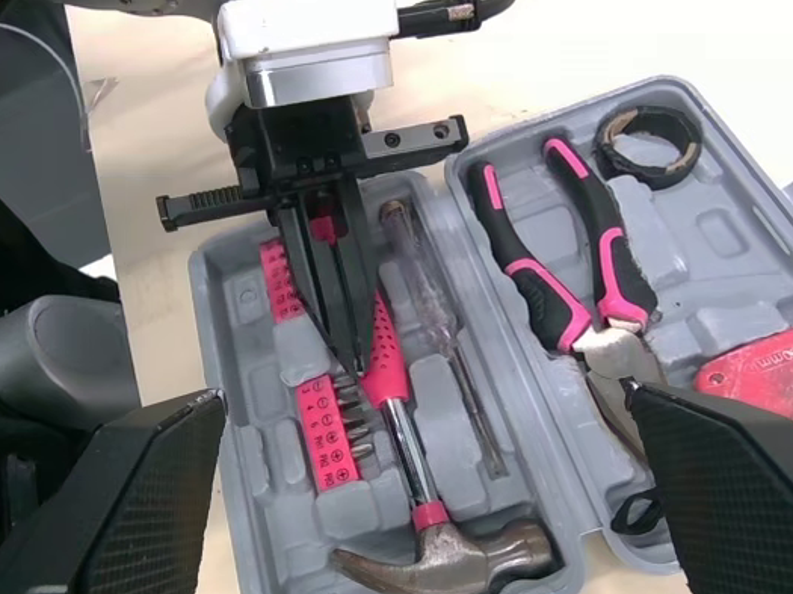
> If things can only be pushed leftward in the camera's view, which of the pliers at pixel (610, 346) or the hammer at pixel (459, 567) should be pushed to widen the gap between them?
the hammer
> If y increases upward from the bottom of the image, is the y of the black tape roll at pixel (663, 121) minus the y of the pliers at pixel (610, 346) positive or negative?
positive
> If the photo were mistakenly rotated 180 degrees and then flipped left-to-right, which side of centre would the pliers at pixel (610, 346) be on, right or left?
right
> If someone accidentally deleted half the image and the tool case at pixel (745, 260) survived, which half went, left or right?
left
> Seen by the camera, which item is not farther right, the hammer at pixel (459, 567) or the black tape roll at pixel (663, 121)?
the hammer
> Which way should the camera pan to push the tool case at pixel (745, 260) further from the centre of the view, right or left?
left
